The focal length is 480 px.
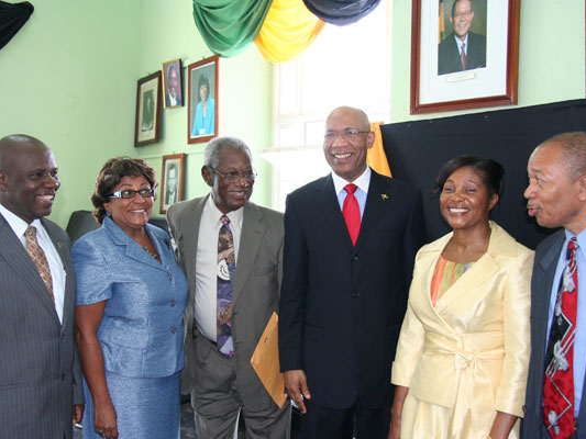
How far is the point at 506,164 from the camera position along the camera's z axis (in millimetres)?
2206

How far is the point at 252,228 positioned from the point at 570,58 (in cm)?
177

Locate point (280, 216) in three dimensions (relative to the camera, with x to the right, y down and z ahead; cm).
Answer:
(-6, -1, 227)

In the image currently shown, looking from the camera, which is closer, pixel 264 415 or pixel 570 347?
pixel 570 347

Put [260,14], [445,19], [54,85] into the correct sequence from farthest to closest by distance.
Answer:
[54,85]
[260,14]
[445,19]

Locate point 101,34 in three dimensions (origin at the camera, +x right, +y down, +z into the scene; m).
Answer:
(-2.34, -2.27, 5.92)

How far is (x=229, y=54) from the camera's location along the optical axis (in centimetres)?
416

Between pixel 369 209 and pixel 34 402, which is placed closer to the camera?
pixel 34 402

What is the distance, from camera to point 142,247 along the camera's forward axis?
1.97m

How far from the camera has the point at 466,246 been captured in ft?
5.63

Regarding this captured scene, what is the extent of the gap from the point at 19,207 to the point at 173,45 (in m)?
4.33

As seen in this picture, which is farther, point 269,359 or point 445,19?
point 445,19

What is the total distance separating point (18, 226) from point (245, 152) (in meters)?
0.98

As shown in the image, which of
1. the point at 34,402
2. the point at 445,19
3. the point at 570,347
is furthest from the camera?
the point at 445,19

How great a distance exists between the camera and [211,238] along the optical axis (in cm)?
220

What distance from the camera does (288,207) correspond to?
6.70ft

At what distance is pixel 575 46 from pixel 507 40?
326 millimetres

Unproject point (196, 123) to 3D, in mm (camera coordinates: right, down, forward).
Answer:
(-1021, -1015, 5095)

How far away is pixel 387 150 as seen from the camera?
2632 millimetres

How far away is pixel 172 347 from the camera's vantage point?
6.35ft

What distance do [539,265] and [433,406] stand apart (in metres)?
0.60

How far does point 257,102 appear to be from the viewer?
479cm

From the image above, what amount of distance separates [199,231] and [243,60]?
3005 mm
